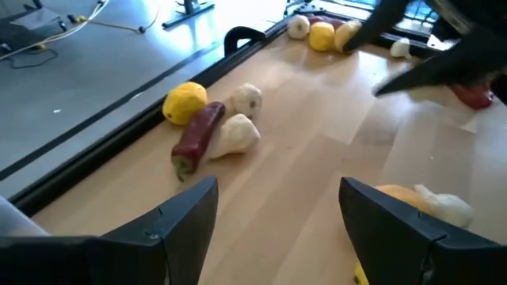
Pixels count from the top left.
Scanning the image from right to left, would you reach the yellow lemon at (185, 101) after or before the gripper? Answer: after
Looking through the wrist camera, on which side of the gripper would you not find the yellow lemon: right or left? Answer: right
